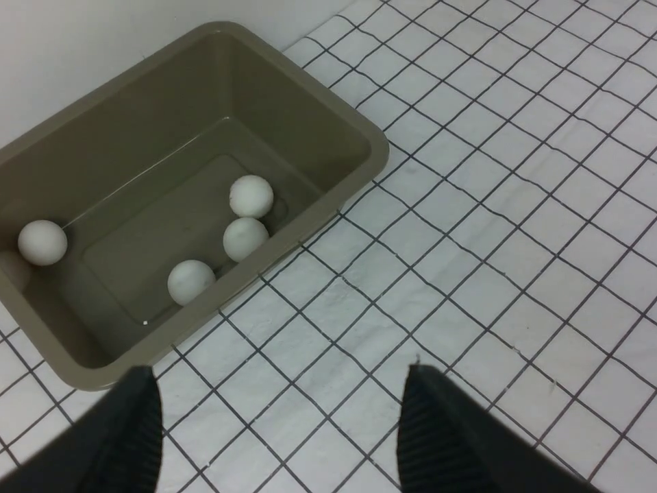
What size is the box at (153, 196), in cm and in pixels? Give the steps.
Physical size ~ 30.8 cm
Edges: (6, 308), (310, 77)
Size in pixels = sqrt((310 - 6)**2 + (308 - 77)**2) = 382 px
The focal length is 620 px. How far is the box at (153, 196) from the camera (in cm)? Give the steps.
Depth = focal length * physical size / size in pixels = 620 * 30.8 / 382 = 50.0 cm
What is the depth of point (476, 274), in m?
0.526
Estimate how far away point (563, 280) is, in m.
0.518
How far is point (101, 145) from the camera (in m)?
0.554
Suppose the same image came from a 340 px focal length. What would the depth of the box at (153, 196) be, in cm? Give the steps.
Depth = focal length * physical size / size in pixels = 340 * 30.8 / 382 = 27.4 cm
